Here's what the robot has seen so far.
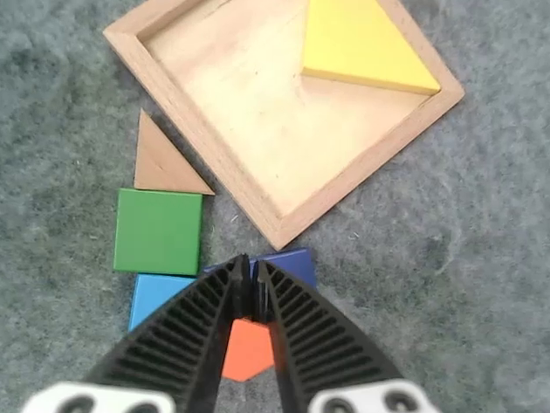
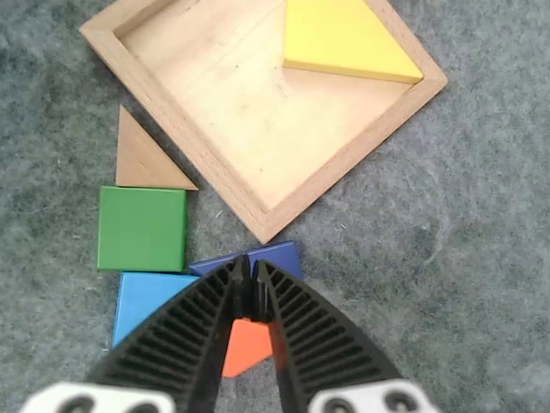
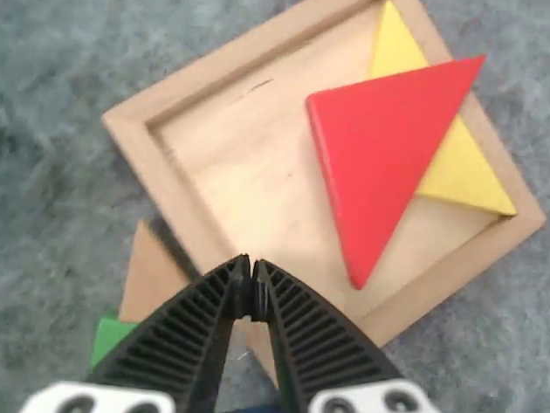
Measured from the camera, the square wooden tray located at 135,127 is 14.2 cm away.
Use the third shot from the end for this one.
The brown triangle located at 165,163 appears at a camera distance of 18.2 cm.
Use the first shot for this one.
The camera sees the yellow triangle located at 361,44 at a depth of 19.8 cm.
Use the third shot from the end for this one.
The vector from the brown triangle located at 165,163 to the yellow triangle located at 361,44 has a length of 11.3 cm.
